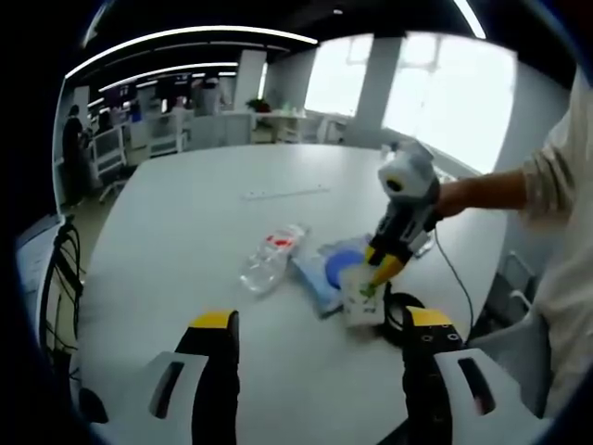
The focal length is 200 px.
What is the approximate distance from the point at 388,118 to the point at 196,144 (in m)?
2.56

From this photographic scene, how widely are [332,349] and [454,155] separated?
8.246 ft

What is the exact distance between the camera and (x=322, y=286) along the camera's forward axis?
1.019ft

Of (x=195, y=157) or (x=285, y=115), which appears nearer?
(x=195, y=157)

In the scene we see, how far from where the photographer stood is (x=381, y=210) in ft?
1.94

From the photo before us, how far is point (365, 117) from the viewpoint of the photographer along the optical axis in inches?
108.76

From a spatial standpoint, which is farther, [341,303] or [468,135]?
[468,135]

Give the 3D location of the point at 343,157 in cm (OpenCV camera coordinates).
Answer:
(15.7, -39.5, 103.3)

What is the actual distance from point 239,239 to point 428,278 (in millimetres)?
415

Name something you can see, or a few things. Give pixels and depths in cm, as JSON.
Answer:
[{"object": "small white carton", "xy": [361, 297], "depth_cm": 24.6}, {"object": "blue-printed bag", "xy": [326, 269], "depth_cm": 34.3}, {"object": "long white power strip", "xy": [284, 194], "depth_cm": 56.4}, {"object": "white table", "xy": [185, 213], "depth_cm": 41.1}]

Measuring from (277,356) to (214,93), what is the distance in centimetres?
272.8

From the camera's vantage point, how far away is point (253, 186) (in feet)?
1.88

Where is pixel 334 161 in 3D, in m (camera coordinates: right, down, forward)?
(0.094, -0.329, 0.928)

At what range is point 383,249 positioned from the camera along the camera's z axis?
26.9 cm

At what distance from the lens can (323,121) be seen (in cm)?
279.2

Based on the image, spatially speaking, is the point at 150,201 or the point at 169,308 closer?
the point at 169,308

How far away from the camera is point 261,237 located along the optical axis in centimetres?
39.5

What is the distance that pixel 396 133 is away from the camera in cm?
240.6
